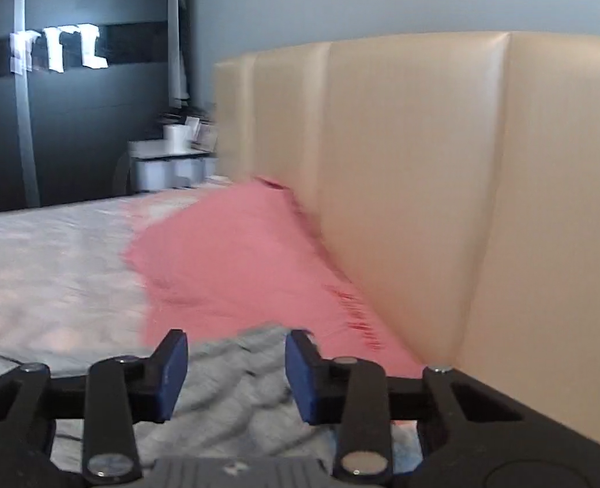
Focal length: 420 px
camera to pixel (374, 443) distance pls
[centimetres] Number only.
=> 6.7
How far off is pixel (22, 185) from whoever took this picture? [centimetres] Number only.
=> 213.2
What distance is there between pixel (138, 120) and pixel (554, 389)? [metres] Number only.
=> 2.422
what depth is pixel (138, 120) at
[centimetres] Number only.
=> 231.2
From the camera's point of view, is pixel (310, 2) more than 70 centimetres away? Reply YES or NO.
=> YES
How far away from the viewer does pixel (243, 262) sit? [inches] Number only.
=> 29.9
